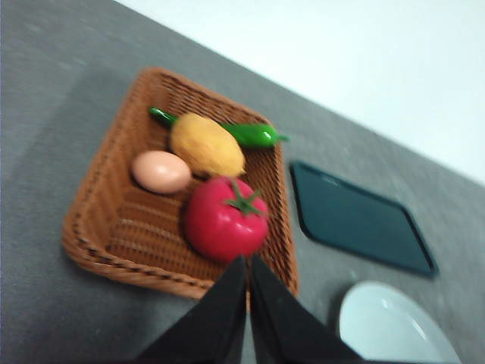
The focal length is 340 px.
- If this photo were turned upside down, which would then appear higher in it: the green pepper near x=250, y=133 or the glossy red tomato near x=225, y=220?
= the glossy red tomato
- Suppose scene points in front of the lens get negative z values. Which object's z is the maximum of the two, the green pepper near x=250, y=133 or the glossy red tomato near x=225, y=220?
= the glossy red tomato
